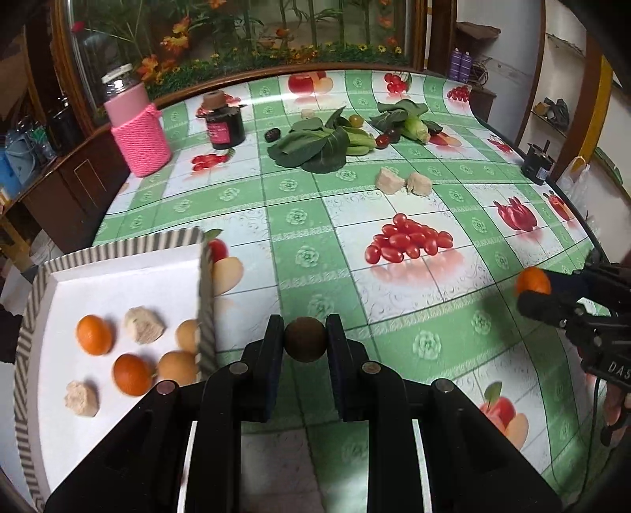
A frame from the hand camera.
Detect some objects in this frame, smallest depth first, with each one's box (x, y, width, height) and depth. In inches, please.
1. brown egg: [175, 319, 24, 35], 5.6 in
2. brown egg: [212, 256, 32, 40], 7.8 in
3. red tomato: [405, 245, 15, 14], 7.9 in
4. red tomato: [382, 247, 21, 16], 7.9 in
5. red tomato: [365, 244, 16, 20], 8.0 in
6. red tomato: [424, 238, 14, 17], 8.0 in
7. red tomato: [389, 233, 22, 17], 8.2 in
8. red tomato: [372, 234, 18, 14], 8.2 in
9. red tomato: [382, 224, 17, 13], 8.5 in
10. red tomato: [393, 213, 14, 15], 8.8 in
11. pink bottle: [102, 64, 69, 113], 9.8 in
12. dark glass jar: [197, 91, 48, 59], 12.2 in

